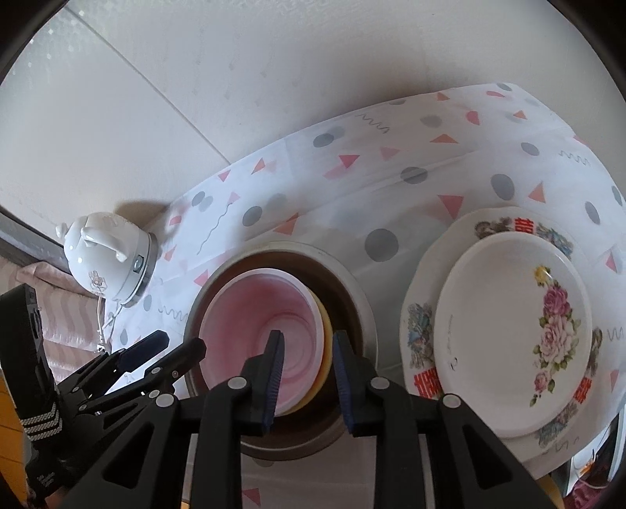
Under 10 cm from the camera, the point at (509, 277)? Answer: nope
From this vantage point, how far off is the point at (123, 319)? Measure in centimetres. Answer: 36.9 cm
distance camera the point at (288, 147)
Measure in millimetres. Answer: 339 mm
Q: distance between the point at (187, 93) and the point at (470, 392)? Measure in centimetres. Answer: 47.6 cm
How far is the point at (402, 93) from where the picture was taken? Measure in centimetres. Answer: 31.4 cm
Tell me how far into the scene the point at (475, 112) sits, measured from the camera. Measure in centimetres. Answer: 23.0 cm
